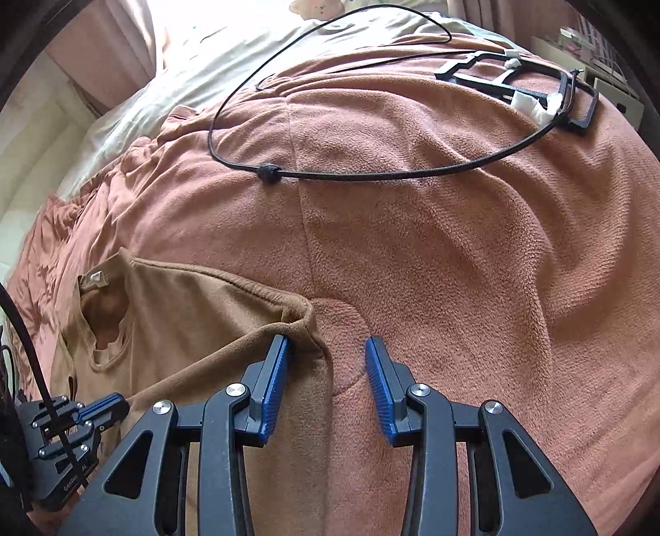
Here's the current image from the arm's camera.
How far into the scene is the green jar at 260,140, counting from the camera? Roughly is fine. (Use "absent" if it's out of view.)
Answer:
absent
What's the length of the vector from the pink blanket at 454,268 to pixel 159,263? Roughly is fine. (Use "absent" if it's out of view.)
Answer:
8in
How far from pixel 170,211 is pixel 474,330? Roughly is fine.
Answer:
9in
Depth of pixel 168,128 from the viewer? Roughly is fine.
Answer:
12in
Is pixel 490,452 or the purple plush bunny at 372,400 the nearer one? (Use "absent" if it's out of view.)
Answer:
absent
